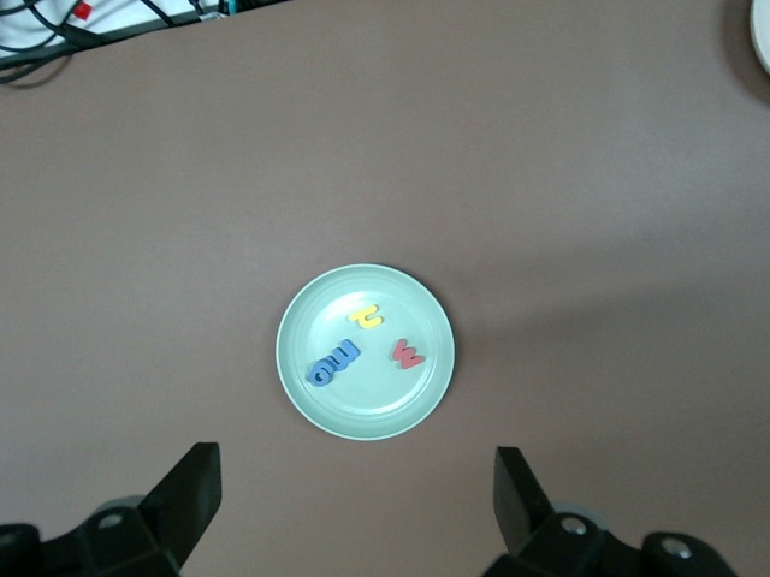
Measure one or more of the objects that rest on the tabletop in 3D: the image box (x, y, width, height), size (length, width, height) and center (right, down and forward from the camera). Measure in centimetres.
- mint green plate: [277, 264, 178, 176], [19.5, 19.5, 2.0], [-2.3, 7.3, 53.6] cm

